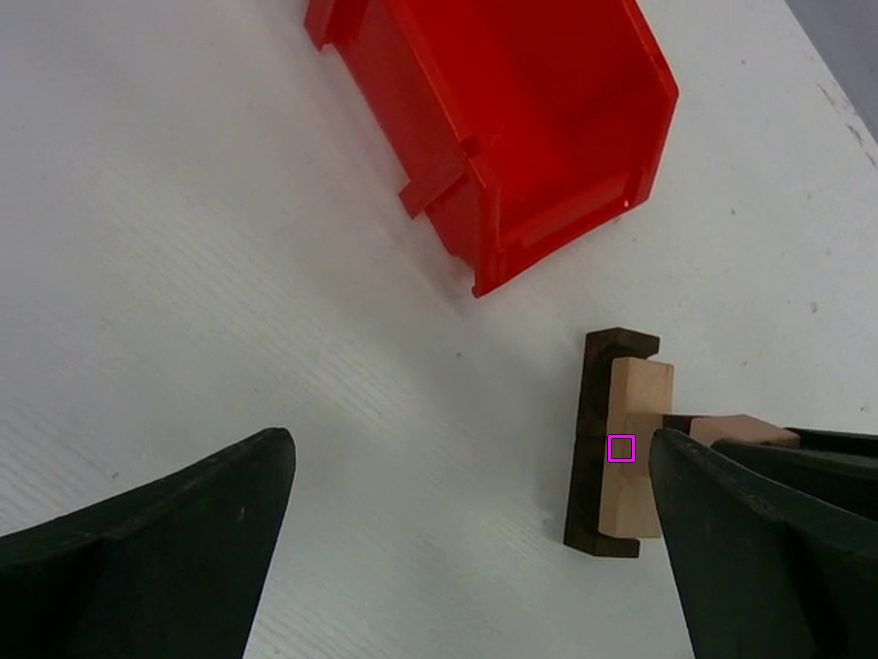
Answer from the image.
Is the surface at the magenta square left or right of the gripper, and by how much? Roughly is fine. 3 in right
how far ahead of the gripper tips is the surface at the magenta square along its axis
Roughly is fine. about 4 in
